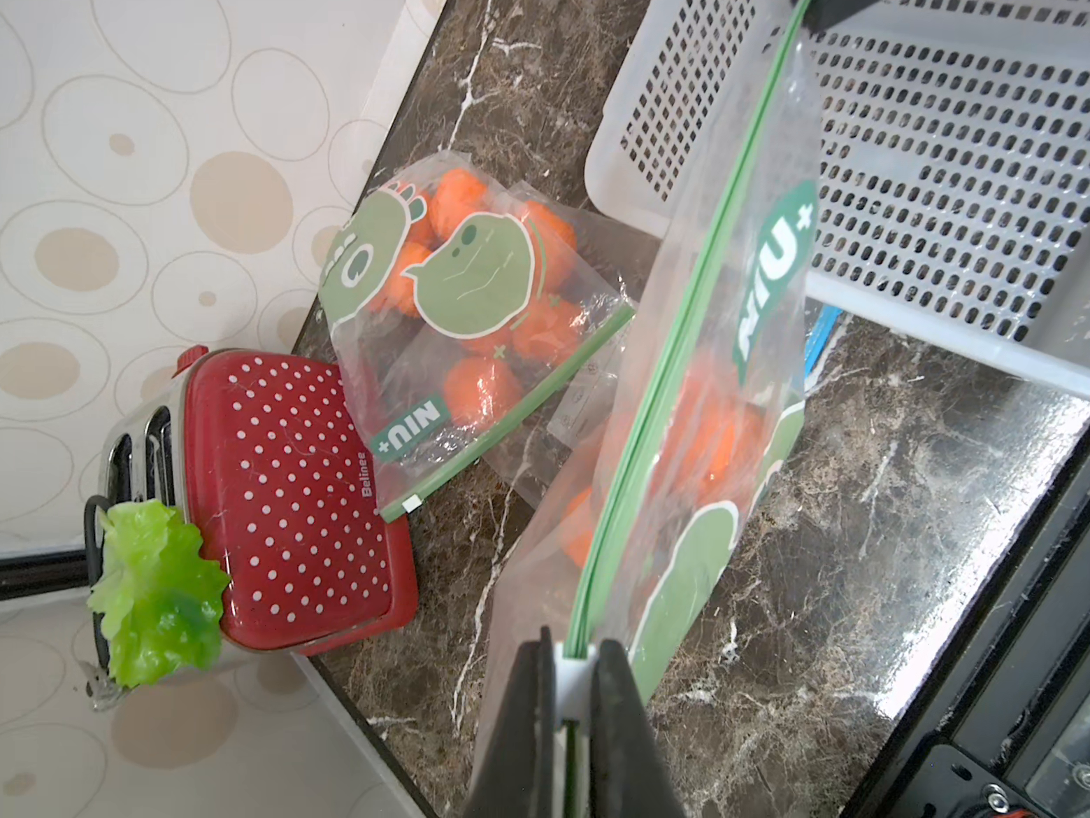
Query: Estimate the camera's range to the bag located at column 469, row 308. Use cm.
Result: 39.5 cm
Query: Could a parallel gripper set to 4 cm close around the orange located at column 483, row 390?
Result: no
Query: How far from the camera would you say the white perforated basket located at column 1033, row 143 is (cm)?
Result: 31.6 cm
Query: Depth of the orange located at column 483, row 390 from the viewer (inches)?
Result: 15.4 in
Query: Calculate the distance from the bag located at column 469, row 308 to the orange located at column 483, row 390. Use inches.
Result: 2.6 in
